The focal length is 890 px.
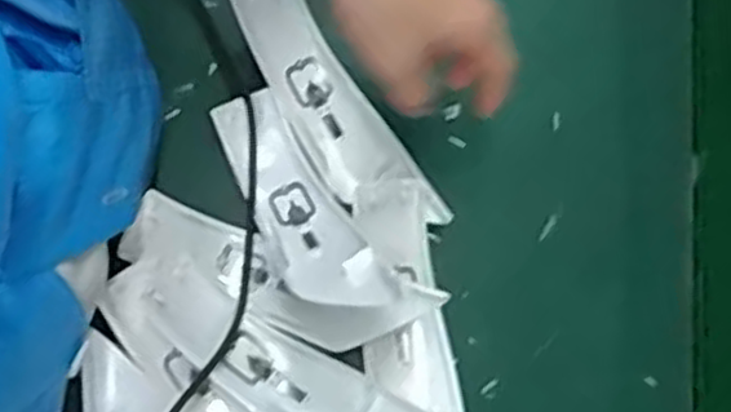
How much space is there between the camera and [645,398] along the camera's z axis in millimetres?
534

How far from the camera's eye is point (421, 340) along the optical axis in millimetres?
520

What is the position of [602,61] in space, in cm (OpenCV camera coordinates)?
(15.2, -9.3, 57.0)

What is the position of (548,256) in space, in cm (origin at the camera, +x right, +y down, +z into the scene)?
(11.3, 3.1, 55.9)

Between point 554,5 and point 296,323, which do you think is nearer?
point 296,323

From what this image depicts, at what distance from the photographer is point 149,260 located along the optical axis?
500 mm

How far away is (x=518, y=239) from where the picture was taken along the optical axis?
564 mm

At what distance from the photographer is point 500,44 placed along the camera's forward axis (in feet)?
1.452

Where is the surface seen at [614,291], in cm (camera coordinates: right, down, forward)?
(15.0, 5.1, 54.6)

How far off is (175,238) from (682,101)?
1.059 feet

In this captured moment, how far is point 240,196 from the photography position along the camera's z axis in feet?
1.780

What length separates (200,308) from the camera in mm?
509

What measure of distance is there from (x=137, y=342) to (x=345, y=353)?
11.8cm

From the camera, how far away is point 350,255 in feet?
1.638

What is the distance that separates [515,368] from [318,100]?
0.206 m

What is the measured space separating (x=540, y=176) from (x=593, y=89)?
0.066m

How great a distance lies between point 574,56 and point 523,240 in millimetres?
125

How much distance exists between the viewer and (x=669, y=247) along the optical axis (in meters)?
0.542
